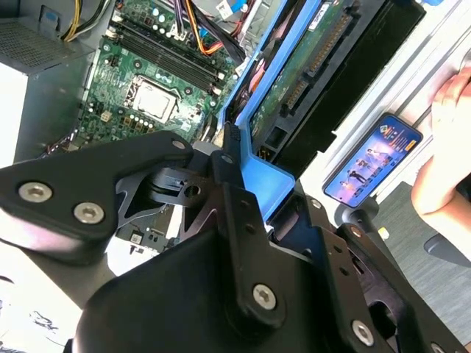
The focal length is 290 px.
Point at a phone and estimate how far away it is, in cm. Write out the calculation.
Location: (390, 141)
Opposite edges: (338, 201), (405, 123)
Size in the image = sqrt((405 - 338)^2 + (201 - 123)^2) = 103 px
Actual size: about 16.2 cm
Depth = focal length * actual size / size in the image = 290 * 16.2 / 103 = 45.6 cm
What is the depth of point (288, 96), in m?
0.121
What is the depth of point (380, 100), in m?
0.436
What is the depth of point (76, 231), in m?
0.062
